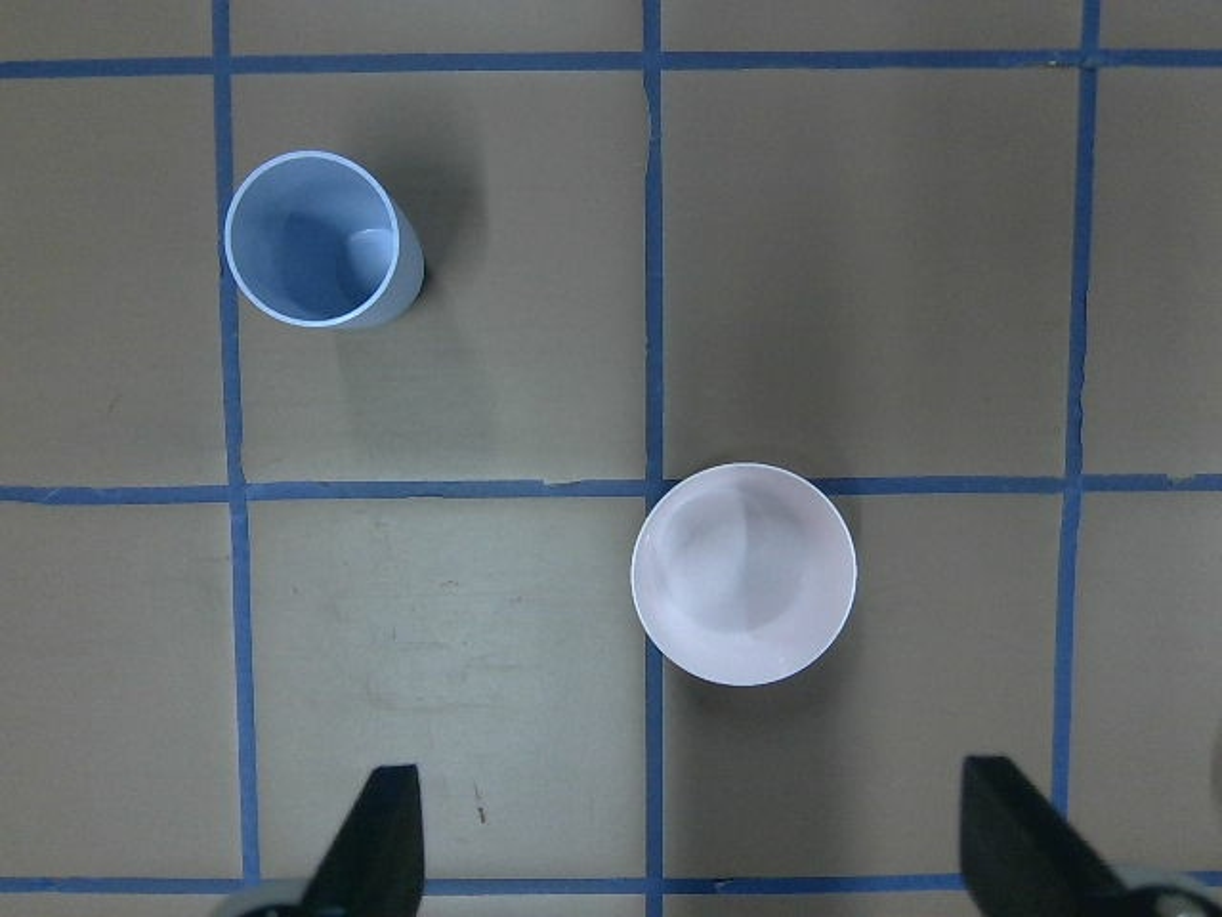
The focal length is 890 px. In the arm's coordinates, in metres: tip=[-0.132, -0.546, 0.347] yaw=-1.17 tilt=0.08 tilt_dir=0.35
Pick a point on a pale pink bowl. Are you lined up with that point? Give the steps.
Pale pink bowl: pixel (747, 572)
Spot straight below the gripper: (642, 549)
Offset right in the image ≈ 0.060 m
Offset up in the image ≈ -0.017 m
Image right, in the arm's axes = (cos(yaw), sin(yaw)) = (cos(-1.17), sin(-1.17)) = (0.390, -0.921)
Image up, in the arm's axes = (-sin(yaw), cos(yaw)) = (0.921, 0.390)
Move = offset right × image right + offset up × image up = 0.060 × (0.390, -0.921) + (-0.017) × (0.921, 0.390) = (0.008, -0.062) m
New position = tip + move = (-0.132, -0.546) + (0.008, -0.062) = (-0.124, -0.608) m
Distance to move = √(0.008² + (-0.062)²) = 0.063 m
Lined up (within 0.02 m)? 0.063 ≥ 0.02, so no
